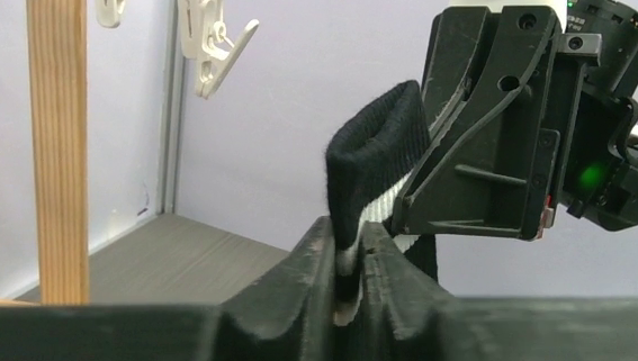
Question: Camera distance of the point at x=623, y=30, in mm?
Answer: 260 millimetres.

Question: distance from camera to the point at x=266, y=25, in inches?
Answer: 33 inches.

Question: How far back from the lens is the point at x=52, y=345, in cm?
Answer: 3 centimetres.

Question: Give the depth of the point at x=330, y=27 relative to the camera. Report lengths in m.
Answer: 0.80 metres.

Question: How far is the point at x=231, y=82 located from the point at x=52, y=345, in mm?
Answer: 885 millimetres.

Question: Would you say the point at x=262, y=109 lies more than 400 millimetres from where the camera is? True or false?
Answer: True.

